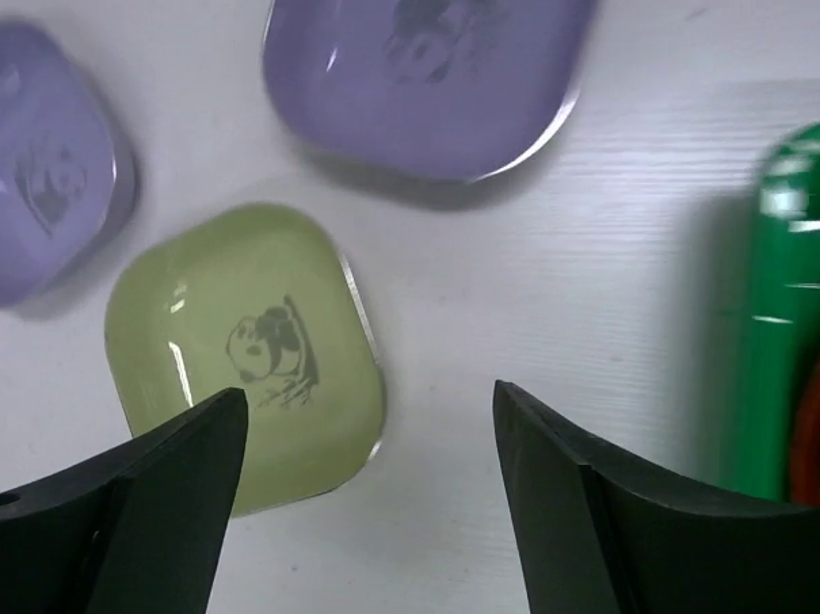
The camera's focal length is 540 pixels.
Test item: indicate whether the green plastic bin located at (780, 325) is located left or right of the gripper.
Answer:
right
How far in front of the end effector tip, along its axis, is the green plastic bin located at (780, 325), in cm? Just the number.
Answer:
5.5
